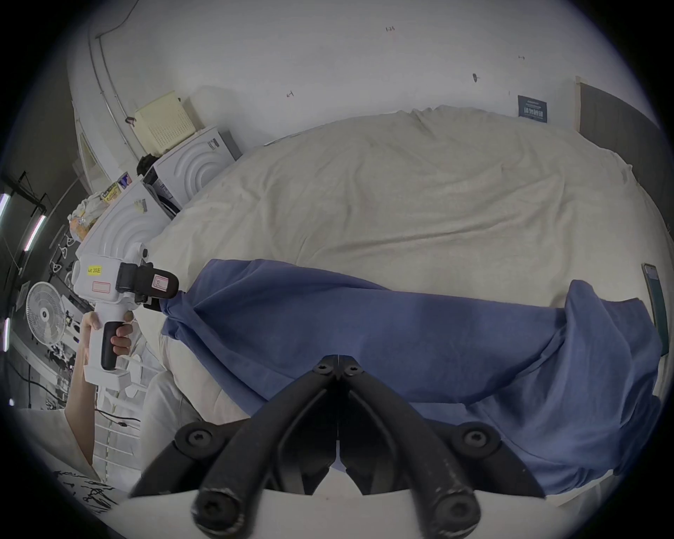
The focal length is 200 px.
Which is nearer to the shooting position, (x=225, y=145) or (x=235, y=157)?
(x=225, y=145)

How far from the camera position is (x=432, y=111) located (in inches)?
22.84

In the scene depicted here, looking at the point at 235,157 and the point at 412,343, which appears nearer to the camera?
the point at 412,343

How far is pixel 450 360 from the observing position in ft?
0.39

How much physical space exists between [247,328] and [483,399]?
23.1 centimetres

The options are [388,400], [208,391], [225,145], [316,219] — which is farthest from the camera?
[225,145]

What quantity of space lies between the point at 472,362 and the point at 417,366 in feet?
0.14

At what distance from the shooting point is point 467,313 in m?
0.13

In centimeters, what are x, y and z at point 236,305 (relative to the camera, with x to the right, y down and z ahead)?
(-12.2, 4.3, 22.0)

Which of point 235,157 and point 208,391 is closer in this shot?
point 208,391

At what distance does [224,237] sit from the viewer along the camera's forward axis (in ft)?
1.22

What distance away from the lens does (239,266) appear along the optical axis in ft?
0.88

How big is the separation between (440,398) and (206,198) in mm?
909

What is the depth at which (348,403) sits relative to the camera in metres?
0.07

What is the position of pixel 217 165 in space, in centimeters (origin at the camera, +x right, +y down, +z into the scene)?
(-82.3, -72.2, 109.6)

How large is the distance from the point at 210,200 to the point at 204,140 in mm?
818

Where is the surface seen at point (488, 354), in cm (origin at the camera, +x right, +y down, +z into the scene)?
(10.8, 6.1, 10.8)

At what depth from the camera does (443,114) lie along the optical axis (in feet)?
1.68

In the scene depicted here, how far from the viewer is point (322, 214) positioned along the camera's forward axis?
295 mm

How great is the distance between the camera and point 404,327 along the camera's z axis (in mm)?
147

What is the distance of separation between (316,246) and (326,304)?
96 millimetres

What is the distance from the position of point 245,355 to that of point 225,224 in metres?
0.34

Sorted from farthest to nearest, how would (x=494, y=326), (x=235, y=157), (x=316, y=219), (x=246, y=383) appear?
1. (x=235, y=157)
2. (x=316, y=219)
3. (x=246, y=383)
4. (x=494, y=326)
